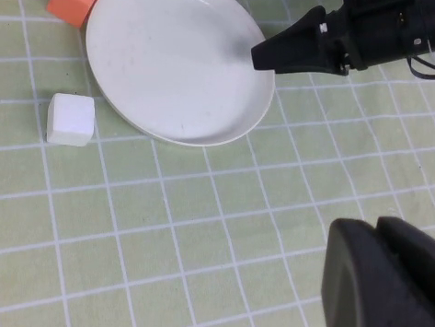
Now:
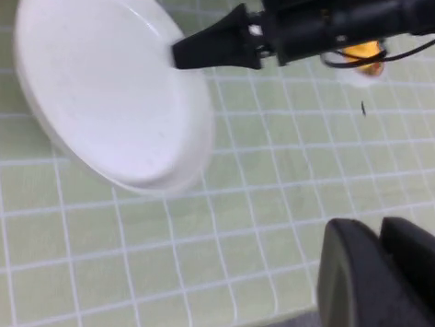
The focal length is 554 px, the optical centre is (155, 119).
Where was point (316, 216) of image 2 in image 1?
[434, 222]
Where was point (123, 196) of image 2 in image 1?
[229, 211]
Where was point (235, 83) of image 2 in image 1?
[335, 91]
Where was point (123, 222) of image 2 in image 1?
[231, 236]
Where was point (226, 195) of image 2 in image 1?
[335, 206]
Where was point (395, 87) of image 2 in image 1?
out of view
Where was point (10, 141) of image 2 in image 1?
[118, 163]
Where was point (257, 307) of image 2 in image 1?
hidden
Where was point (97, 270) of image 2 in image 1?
[210, 284]
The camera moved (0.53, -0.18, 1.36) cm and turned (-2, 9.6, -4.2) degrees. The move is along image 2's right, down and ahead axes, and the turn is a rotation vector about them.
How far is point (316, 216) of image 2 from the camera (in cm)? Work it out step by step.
In image 1: (434, 222)
Lens distortion: small
Corrected for the turn = (434, 222) rotated by (2, -9.6, 4.2) degrees = (318, 212)
Parallax in y = 212 - 216 = -4 px, too small to triangulate
Depth ≈ 58.2 cm
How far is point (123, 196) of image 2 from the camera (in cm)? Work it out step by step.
In image 1: (229, 211)
Lens distortion: small
Corrected for the turn = (229, 211) rotated by (2, -9.6, 4.2) degrees = (130, 192)
Parallax in x = 130 - 123 = 7 px, too small to triangulate
Depth ≈ 48.7 cm
